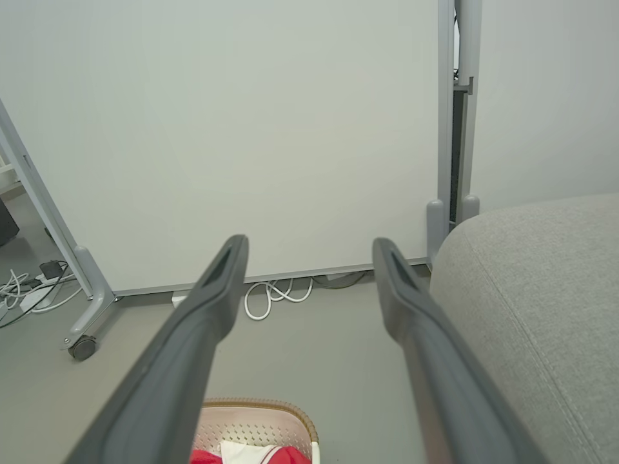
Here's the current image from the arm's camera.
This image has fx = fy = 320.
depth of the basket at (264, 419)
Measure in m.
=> 0.475 meters
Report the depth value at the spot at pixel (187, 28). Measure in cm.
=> 60.3 centimeters
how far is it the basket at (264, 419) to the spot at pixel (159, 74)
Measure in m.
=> 0.679 meters
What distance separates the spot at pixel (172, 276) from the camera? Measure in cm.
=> 90.7 centimeters
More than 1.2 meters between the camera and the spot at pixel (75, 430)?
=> no
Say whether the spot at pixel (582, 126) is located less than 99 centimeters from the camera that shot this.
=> yes
